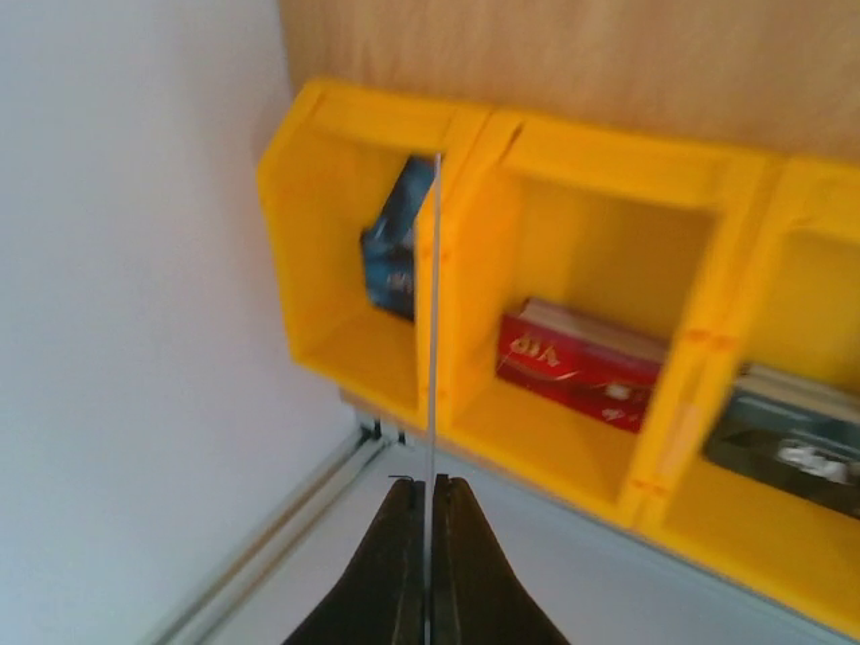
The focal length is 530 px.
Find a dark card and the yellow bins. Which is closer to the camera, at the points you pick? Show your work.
Dark card: at (793, 437), depth ≈ 24.9 cm
Yellow bins: at (605, 175), depth ≈ 22.0 cm
Compare the depths: 22.0 < 24.9
Answer: yellow bins
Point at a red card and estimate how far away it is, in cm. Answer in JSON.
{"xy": [578, 363], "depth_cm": 30.3}
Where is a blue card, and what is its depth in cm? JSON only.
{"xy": [394, 249], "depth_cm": 36.0}
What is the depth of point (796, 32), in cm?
19.9
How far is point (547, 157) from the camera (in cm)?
23.2
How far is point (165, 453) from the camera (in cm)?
35.0
